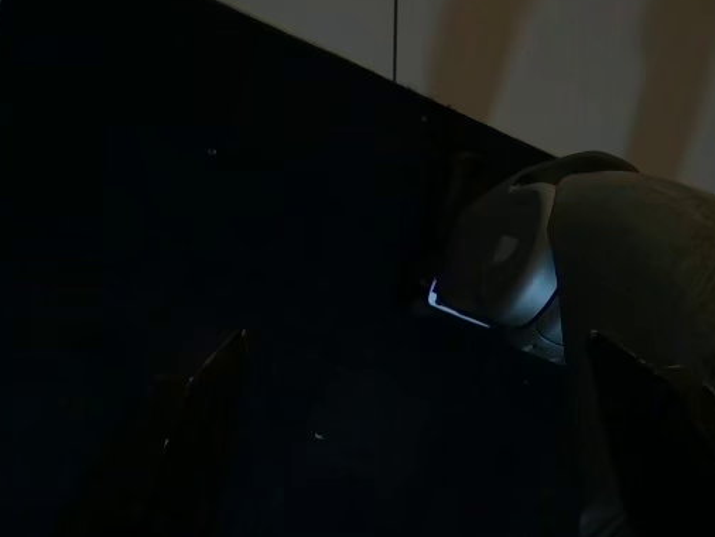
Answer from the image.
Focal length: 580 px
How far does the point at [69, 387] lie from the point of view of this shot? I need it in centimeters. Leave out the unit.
47.3

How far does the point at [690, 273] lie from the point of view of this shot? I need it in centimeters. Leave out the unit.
14.7

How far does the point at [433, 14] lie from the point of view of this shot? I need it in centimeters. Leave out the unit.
53.5

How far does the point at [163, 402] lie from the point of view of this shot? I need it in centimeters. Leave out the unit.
8.2

